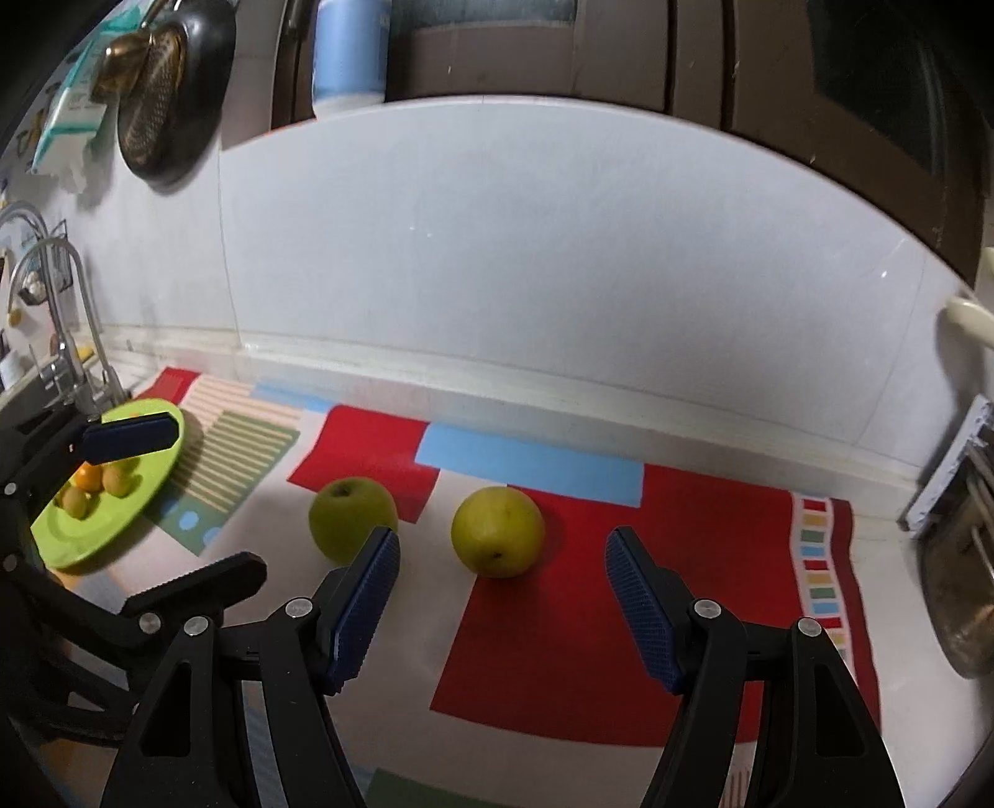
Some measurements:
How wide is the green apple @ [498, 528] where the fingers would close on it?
4.8 cm

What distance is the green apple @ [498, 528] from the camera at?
17.9 cm

